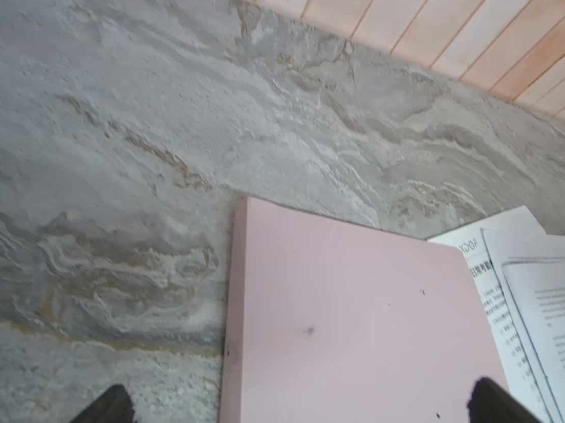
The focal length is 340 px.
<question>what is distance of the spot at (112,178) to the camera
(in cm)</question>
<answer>roughly 24.6 centimetres</answer>
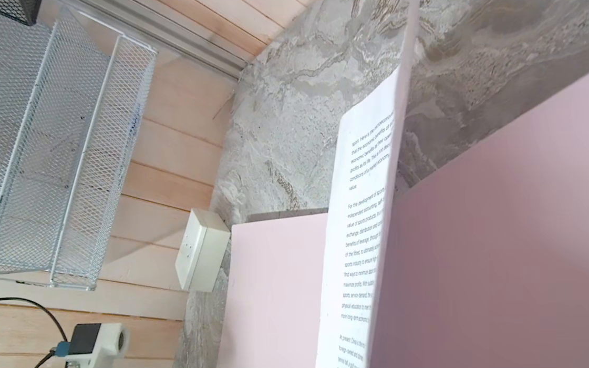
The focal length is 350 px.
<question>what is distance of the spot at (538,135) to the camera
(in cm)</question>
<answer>roughly 15.1 centimetres</answer>
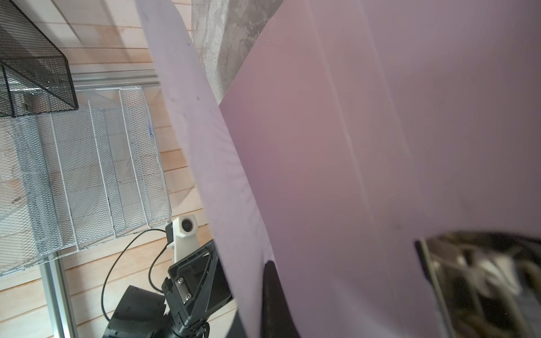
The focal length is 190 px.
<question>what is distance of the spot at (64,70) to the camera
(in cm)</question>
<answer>roughly 39.2 centimetres</answer>
